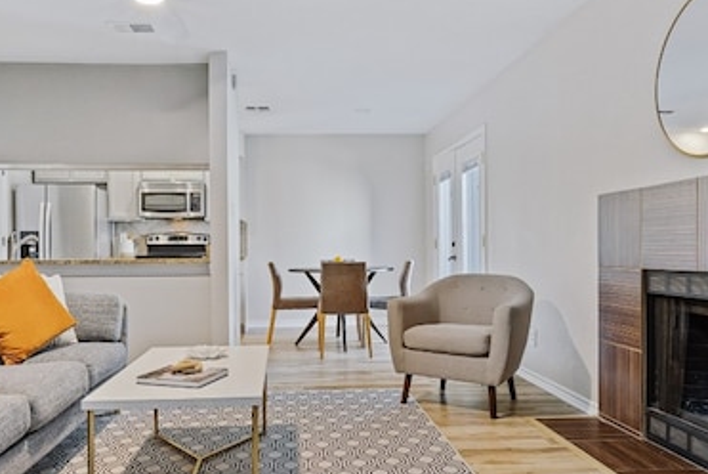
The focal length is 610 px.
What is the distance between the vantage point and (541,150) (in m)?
4.42

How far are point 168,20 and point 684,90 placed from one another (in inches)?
105

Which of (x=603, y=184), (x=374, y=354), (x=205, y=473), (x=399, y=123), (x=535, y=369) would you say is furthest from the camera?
(x=399, y=123)

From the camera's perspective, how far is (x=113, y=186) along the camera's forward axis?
4.88 metres

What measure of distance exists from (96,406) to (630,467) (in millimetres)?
2254

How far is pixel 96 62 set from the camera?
4795 millimetres

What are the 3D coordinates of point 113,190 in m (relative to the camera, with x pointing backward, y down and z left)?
(-4.89, -0.39, 2.00)

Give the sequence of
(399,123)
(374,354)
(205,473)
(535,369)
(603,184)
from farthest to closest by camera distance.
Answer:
(399,123) > (374,354) > (535,369) > (603,184) > (205,473)

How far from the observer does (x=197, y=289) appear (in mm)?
4661

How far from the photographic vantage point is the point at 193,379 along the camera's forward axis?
2.20 metres

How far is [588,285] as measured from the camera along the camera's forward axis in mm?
3711

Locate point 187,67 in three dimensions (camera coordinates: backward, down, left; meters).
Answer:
(-4.90, -1.38, 1.37)

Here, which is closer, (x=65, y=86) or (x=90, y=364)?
(x=90, y=364)

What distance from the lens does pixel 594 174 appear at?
3.67 meters

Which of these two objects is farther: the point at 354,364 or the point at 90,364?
the point at 354,364

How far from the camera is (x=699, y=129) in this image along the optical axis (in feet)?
8.95

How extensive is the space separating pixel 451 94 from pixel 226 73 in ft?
7.71

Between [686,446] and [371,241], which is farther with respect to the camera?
[371,241]

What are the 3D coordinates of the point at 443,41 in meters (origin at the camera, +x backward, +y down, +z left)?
(-4.40, -1.40, -0.63)

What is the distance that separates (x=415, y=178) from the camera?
8.07 meters

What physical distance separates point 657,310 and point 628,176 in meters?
0.72

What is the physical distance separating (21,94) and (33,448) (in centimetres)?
351

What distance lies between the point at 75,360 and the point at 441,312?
2.37 metres
